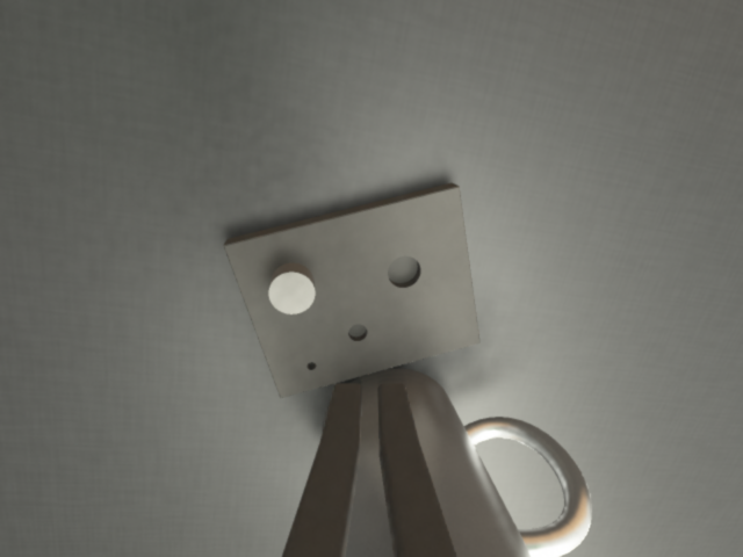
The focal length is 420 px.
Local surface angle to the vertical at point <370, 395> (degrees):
0 deg
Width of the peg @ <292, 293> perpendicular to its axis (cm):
1.9 cm
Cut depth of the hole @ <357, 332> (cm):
0.4 cm
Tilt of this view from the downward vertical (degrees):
23 deg
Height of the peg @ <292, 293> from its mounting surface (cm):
1.2 cm
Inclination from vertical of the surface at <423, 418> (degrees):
0 deg
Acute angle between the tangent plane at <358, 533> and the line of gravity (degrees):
0 deg
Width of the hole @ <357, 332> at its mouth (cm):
0.9 cm
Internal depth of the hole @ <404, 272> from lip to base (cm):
0.6 cm
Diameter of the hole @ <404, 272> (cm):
1.5 cm
